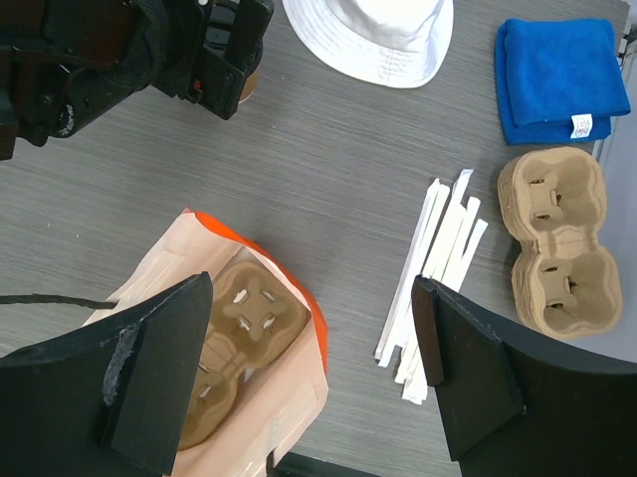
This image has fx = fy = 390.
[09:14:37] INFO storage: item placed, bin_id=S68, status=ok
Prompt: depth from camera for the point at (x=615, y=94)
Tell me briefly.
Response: In this image, the depth of the point at (x=615, y=94) is roughly 49.7 centimeters.

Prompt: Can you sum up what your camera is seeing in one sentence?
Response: I see a grey wood-grain surface with a white hat, a folded blue cloth, some white paper-wrapped sticks, and moulded pulp carriers, one of them in an open box, with black gripper parts at the edges.

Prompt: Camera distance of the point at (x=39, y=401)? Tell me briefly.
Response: The point at (x=39, y=401) appears at a camera distance of 5.9 centimeters.

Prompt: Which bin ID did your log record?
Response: Bin S68

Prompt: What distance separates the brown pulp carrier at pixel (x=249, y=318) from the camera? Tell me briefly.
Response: The depth of the brown pulp carrier at pixel (x=249, y=318) is 46.3 centimeters.

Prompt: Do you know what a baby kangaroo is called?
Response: A joey

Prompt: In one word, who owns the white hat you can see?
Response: Unknown

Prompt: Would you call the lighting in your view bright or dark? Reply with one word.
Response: Bright

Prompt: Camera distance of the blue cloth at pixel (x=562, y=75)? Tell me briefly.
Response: The camera is separated from the blue cloth at pixel (x=562, y=75) by 49.1 centimeters.

